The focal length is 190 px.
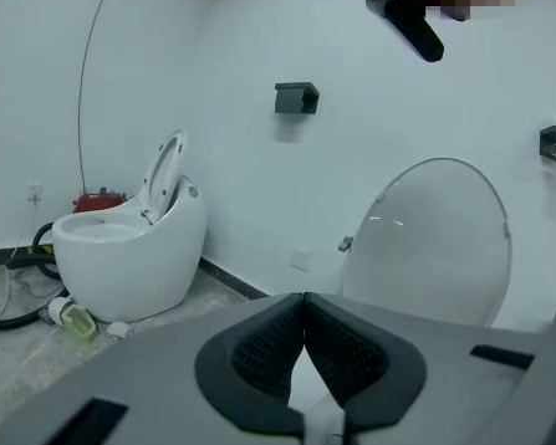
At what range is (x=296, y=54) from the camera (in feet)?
2.486

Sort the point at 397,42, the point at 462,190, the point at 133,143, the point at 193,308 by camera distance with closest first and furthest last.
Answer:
the point at 462,190 < the point at 397,42 < the point at 193,308 < the point at 133,143

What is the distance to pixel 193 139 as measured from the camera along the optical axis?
1209 mm

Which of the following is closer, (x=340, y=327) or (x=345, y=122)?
(x=340, y=327)

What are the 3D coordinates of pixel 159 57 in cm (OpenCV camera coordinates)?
(-94.3, -120.2, 100.5)

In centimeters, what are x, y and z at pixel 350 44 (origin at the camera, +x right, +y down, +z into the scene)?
(32.1, -84.6, 61.8)

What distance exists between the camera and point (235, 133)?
1007mm

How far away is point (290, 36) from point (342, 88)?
1.645 feet

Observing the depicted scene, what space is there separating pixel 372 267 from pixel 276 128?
78.2cm

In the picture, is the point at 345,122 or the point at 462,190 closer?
the point at 462,190

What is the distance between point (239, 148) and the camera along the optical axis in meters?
1.004

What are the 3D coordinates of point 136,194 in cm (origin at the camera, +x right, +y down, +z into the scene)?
(-105.7, -18.4, 123.8)

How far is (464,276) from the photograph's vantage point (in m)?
0.305

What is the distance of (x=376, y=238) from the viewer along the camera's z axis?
0.399 meters

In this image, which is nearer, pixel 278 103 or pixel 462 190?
pixel 462 190

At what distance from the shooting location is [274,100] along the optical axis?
2.814 ft

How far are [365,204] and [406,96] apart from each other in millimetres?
494

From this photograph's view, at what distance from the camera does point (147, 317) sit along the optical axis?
77.2cm

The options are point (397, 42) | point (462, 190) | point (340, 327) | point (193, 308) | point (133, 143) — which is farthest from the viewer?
point (133, 143)

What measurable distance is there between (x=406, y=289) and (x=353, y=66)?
2.976ft

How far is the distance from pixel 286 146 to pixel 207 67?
0.991 m

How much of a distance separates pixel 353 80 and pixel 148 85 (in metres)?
1.407

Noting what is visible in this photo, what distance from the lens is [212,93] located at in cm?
108.3
